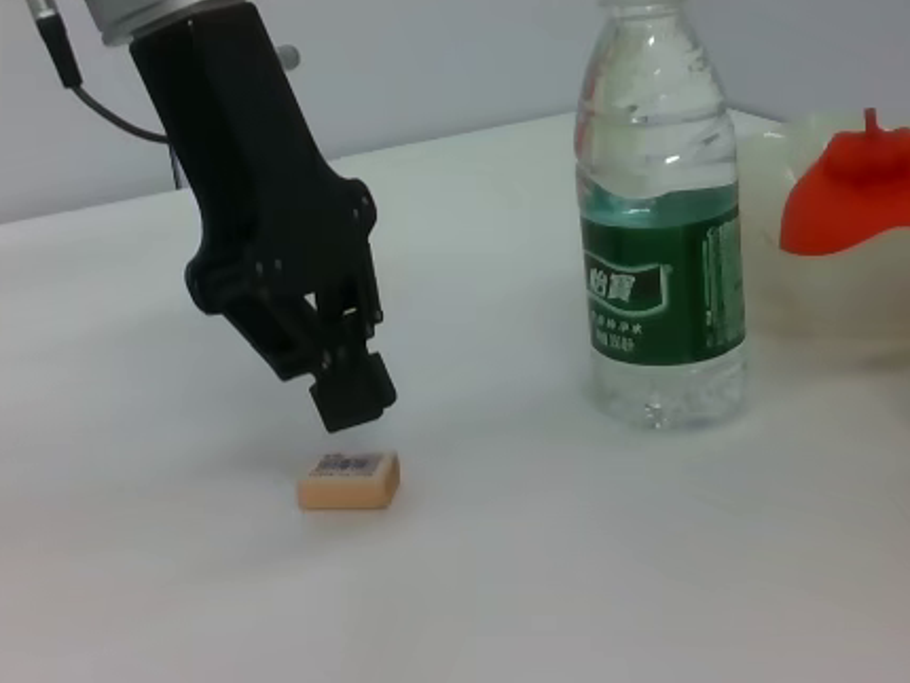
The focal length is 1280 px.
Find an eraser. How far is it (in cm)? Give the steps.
Position in the image: (352, 481)
Endpoints: (299, 481), (398, 481)
Size in the image = 398 - 299 = 99 px
Real size ~ 3.4 cm
Distance = focal length * real size / size in the image = 1280 * 3.4 / 99 = 44.0 cm
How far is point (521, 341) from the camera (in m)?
0.576
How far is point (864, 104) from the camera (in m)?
0.827
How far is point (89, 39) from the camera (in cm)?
87.6
